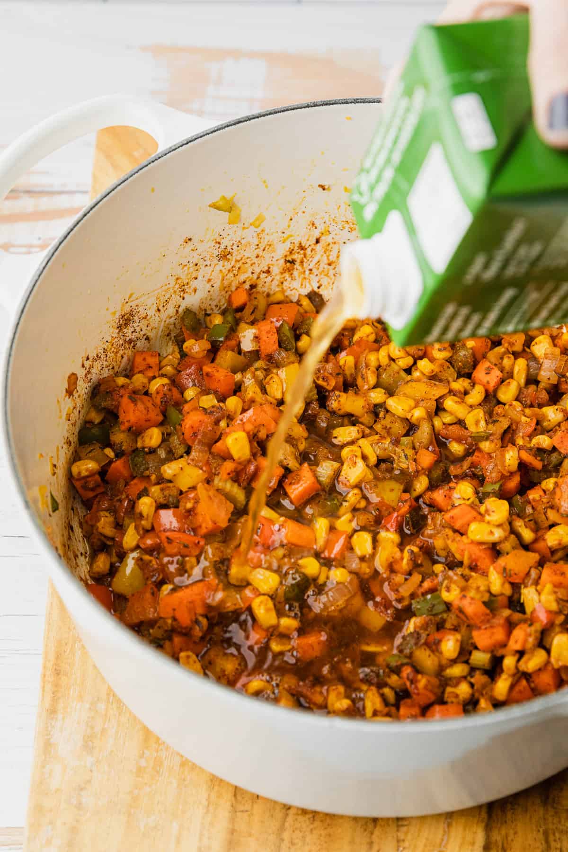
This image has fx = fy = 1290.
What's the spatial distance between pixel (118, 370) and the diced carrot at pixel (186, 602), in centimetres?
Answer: 11.8 cm
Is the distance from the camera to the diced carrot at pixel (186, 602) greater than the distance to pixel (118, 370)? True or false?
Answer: false
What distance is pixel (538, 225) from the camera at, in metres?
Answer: 0.352 m
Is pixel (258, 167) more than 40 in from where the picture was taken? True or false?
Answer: false
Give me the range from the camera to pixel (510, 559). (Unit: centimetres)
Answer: 47.1 cm
